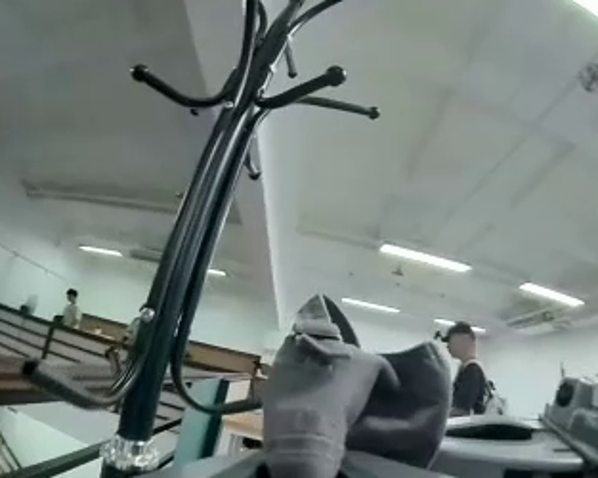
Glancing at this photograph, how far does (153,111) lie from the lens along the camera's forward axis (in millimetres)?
3120

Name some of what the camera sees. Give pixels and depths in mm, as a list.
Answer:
- rack (190,226): 279 mm
- cap (333,417): 86 mm

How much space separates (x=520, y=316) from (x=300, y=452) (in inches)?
270.30

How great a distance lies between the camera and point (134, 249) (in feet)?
18.144

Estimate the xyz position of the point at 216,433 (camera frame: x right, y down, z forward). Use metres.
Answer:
(-0.479, 1.092, 1.359)

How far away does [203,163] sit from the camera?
1.014 ft

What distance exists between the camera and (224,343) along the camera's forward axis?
16.685 feet

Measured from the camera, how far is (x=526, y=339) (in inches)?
197.64

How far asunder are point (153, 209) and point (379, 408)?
5.291 meters

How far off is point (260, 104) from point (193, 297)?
23.3 cm

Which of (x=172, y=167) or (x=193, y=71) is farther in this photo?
(x=172, y=167)

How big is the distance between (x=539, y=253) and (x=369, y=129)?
3388 mm

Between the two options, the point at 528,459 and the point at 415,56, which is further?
the point at 415,56

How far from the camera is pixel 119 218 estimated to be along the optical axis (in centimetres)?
509.3

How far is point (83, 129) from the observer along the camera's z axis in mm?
3378

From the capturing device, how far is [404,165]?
329.6 centimetres

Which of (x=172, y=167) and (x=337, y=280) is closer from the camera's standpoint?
(x=172, y=167)

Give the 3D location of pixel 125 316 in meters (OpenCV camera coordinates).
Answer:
(-3.444, 1.391, 4.997)
